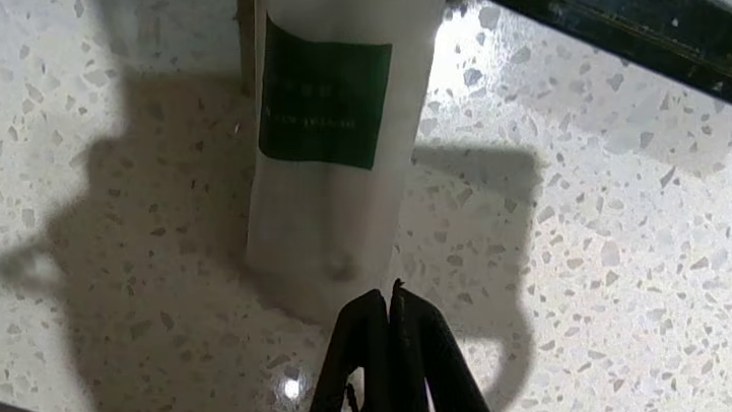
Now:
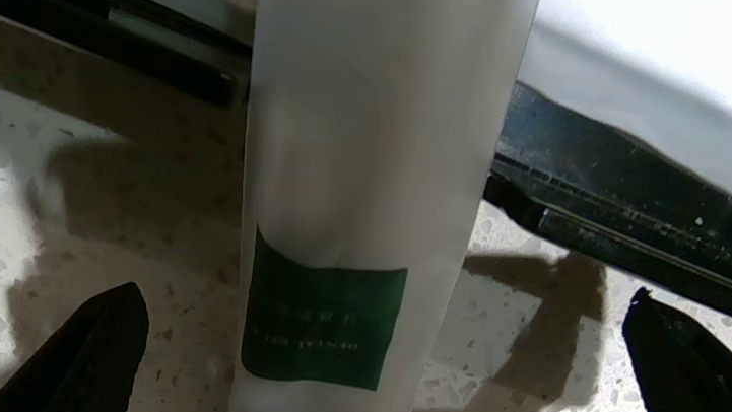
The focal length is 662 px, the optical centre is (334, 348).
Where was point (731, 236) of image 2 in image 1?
[705, 39]
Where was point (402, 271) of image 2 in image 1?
[388, 46]
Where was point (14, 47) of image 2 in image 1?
out of view
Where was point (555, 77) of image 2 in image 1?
out of view
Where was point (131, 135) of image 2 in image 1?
out of view
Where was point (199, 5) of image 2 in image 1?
out of view
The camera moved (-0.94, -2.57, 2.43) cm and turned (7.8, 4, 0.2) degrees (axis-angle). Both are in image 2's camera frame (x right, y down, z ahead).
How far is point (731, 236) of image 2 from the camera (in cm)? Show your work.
Same point in image 1: (705, 39)
Lens distortion: small
Corrected for the turn = (705, 39) rotated by (-7.8, -4, -0.2) degrees = (629, 150)
Disparity in x = 629 − 731 = -102 px
Pixels from centre = 629 − 334 = 295 px
Depth = (focal length × move right − pixels from centre × move ahead) / disparity = (662 × (-0.94) − 295 × 2.43) / (-102) = (-622.28 − 716.85) / (-102) = -1339.13 / (-102) = 13.1 cm
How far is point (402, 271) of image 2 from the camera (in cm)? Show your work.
Same point in image 1: (388, 46)
Lens distortion: small
Corrected for the turn = (388, 46) rotated by (-7.8, -4, -0.2) degrees = (339, 150)
Disparity in y = 150 − 271 = -121 px
Pixels from centre = 150 − 348 = -198 px
Depth = (focal length × move down − pixels from centre × move ahead) / disparity = (662 × (-2.57) − (-198) × 2.43) / (-121) = (-1701.34 − (-481.14)) / (-121) = -1220.2 / (-121) = 10.1 cm
